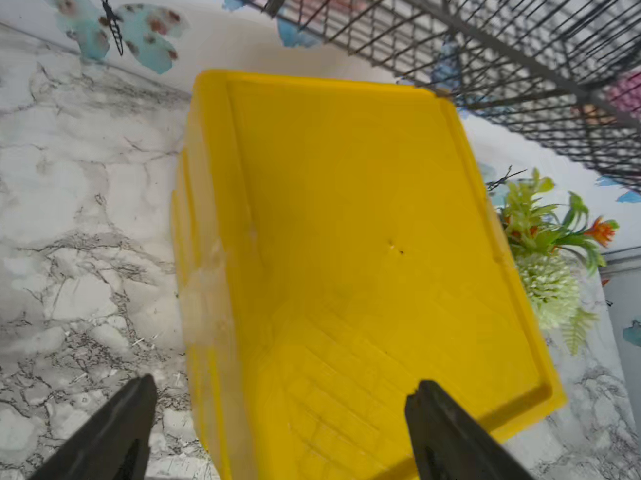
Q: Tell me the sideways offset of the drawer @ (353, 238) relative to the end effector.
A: Right: 1.5 in
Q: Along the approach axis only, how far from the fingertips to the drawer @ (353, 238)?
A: 3.2 in
